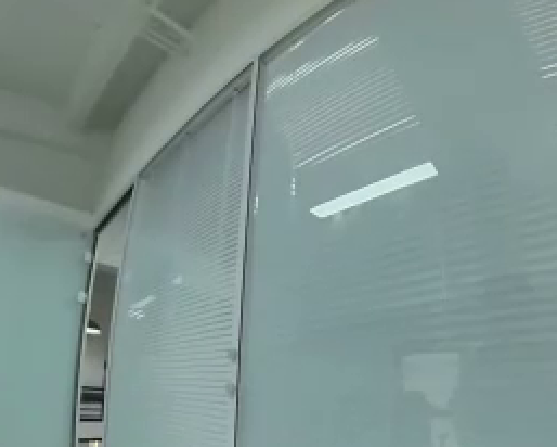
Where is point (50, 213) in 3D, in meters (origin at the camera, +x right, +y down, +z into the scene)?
(-1.787, -0.184, 2.376)

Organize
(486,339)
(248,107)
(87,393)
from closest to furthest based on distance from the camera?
(486,339), (248,107), (87,393)

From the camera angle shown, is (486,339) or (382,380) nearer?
(486,339)

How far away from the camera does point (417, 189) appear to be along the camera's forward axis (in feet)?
2.176

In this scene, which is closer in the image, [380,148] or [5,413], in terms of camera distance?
[380,148]

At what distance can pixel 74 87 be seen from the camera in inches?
100.68

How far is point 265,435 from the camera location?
666 millimetres

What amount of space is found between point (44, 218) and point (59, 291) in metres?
0.609

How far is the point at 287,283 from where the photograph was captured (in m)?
0.810

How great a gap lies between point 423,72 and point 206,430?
1104 millimetres

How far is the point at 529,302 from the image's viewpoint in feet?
1.430

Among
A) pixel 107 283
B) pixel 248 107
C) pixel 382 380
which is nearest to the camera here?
pixel 382 380

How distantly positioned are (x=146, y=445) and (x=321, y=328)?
918mm

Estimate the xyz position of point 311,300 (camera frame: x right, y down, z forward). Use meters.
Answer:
(0.076, 0.173, 0.739)

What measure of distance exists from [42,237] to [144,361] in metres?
1.715

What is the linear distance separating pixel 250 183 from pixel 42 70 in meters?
2.631

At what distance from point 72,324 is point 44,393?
1.843 ft

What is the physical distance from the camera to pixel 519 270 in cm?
46.9

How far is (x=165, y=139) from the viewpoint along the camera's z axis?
1815 millimetres

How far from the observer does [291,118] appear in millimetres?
1066

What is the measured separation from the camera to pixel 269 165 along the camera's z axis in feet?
3.447

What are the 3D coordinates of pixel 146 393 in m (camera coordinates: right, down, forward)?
(-0.538, 0.647, 1.117)

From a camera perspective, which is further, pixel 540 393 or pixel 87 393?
pixel 87 393
